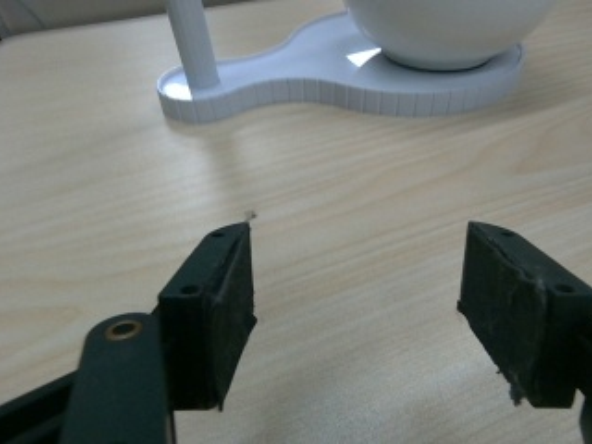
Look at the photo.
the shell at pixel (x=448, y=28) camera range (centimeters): 21.0
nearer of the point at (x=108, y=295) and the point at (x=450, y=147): point at (x=108, y=295)
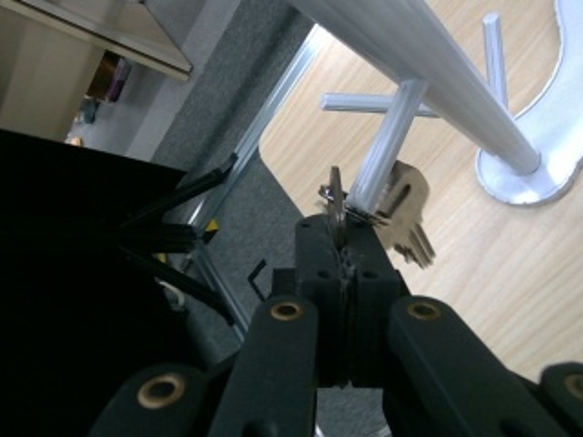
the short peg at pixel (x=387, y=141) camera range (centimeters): 8.8
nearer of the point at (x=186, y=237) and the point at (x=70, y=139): point at (x=186, y=237)
